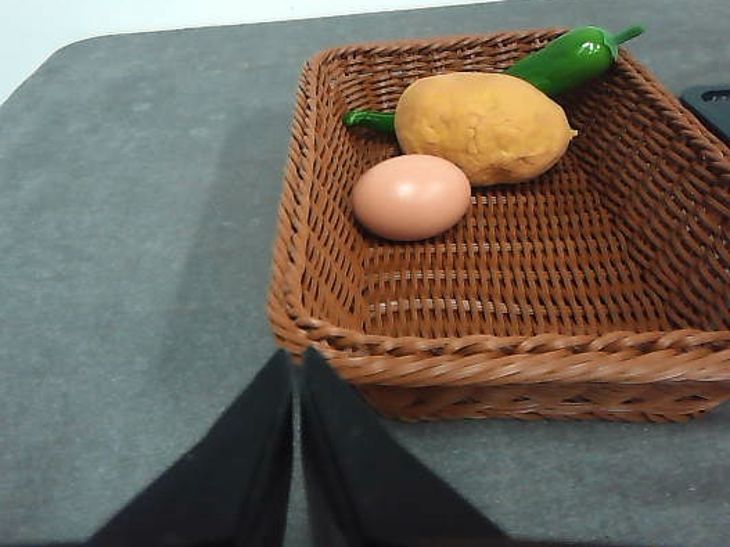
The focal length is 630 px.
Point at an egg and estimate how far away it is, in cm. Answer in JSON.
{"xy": [410, 195], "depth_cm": 30.3}
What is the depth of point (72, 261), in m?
0.359
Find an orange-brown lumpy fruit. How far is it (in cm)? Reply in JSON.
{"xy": [484, 128], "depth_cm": 32.6}
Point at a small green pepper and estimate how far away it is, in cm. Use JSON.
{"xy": [564, 61], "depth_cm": 36.9}
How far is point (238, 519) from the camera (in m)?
0.072
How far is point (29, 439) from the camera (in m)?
0.257
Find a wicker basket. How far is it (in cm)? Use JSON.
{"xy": [495, 360], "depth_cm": 19.2}
